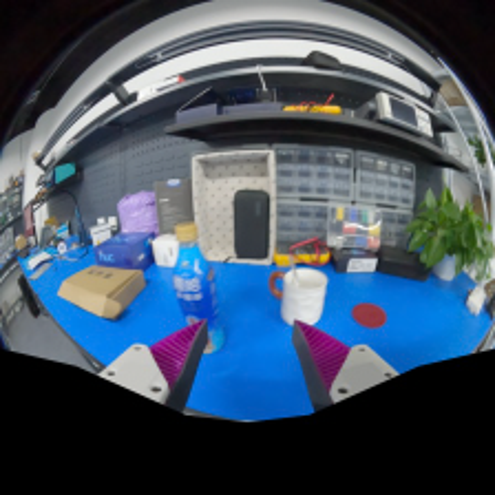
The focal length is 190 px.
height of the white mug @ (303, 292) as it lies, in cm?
Its top is 9.4 centimeters up.
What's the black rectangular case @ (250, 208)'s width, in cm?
Somewhere near 10.0 centimeters.
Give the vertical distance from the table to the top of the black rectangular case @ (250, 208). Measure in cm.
It reaches 22.1 centimeters.
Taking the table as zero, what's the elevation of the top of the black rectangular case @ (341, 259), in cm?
It reaches 5.1 centimeters.
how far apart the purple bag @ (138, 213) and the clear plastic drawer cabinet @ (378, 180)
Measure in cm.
Best guess: 89.7 centimeters.
